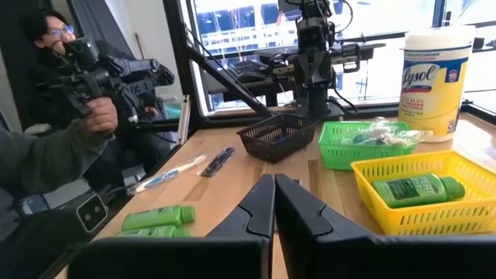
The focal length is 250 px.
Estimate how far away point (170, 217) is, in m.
0.356
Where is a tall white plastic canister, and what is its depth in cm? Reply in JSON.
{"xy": [438, 46], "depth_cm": 44.0}
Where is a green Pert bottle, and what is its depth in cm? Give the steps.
Location: (164, 231)
Endpoints: (122, 231), (188, 231)
Apparent size = 188 - 122 = 66 px
Physical size ≈ 9.1 cm
Distance from the camera = focal length * physical size / apparent size = 250 * 9.1 / 66 = 34.5 cm
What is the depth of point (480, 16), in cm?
275.2
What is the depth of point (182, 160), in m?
0.575
